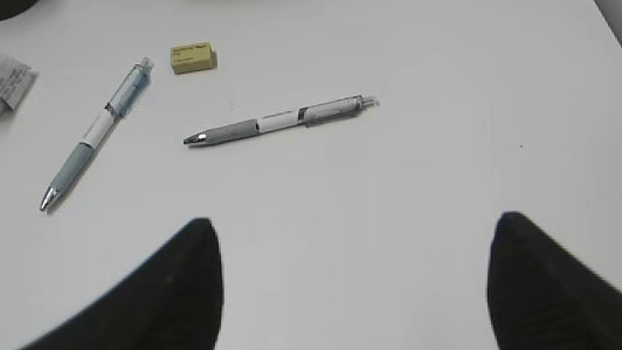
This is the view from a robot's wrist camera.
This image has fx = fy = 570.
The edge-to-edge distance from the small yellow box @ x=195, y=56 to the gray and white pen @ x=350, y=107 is 2.7 in.
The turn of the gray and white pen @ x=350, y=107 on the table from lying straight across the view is 13°.
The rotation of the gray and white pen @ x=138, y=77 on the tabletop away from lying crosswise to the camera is 71°.
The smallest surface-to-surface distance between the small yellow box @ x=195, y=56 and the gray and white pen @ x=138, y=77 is 0.6 in.
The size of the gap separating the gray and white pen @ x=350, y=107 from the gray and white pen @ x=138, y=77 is 2.2 in.
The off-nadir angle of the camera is 34°.
